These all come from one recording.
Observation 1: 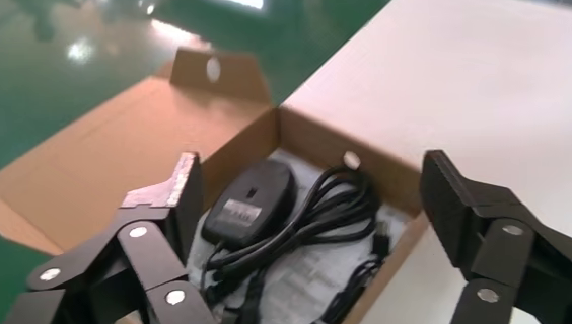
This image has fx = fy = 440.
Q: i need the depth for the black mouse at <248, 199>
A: 36.6cm
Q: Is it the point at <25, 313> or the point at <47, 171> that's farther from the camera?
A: The point at <47, 171>
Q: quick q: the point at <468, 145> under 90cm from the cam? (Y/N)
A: Y
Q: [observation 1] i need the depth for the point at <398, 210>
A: 40.6cm
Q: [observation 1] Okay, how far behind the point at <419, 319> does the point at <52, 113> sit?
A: 139.2cm
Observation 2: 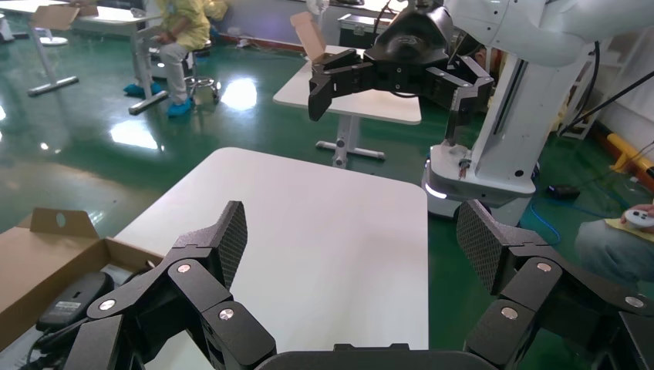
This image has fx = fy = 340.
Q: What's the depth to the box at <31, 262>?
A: 51.6cm
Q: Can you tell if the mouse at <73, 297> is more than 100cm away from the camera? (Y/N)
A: N
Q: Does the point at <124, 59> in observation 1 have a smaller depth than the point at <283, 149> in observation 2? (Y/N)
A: Y
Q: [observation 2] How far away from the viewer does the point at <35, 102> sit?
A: 276.5cm
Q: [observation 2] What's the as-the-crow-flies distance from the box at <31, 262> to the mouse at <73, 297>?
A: 12.1cm
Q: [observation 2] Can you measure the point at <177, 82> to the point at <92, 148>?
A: 90.1cm
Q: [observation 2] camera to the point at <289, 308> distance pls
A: 53.5cm
